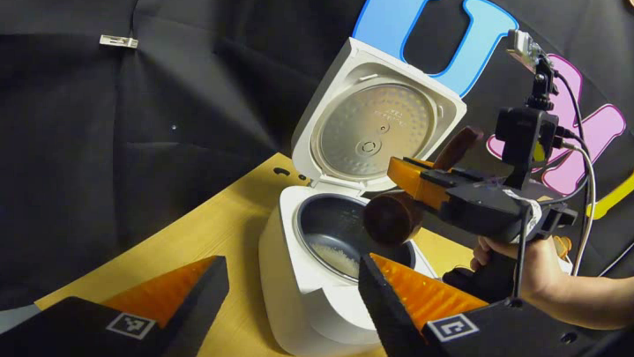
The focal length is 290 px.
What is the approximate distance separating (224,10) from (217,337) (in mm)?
747

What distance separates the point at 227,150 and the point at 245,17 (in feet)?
1.426

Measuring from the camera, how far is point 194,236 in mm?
442

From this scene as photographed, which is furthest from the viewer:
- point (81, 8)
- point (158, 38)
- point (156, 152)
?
point (156, 152)

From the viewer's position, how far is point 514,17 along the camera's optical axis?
0.378 metres

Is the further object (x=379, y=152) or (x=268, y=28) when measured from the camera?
(x=268, y=28)

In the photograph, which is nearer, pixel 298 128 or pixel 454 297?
pixel 454 297

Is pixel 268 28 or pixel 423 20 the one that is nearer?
pixel 423 20

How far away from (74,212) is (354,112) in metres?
0.742

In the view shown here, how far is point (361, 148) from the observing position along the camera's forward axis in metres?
0.433

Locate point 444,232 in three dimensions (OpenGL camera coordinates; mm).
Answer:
(393, -200, -801)

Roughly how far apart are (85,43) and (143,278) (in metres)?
0.507

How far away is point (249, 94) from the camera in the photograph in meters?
0.692

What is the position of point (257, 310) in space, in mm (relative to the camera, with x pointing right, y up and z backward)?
(-81, -227, -374)

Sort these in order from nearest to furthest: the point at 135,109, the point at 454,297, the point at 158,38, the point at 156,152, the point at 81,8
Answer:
the point at 454,297 < the point at 81,8 < the point at 158,38 < the point at 135,109 < the point at 156,152

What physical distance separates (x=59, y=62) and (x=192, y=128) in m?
0.431

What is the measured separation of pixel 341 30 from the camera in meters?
0.514

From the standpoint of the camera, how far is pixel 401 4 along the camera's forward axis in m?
0.443

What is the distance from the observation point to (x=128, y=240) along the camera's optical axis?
2.539ft

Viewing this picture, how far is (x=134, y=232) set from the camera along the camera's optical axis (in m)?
0.781

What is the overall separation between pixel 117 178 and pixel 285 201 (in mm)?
554

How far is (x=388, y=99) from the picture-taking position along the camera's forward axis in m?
0.369

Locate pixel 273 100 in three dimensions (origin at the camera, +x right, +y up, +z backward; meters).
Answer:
(-0.108, 0.222, -0.676)
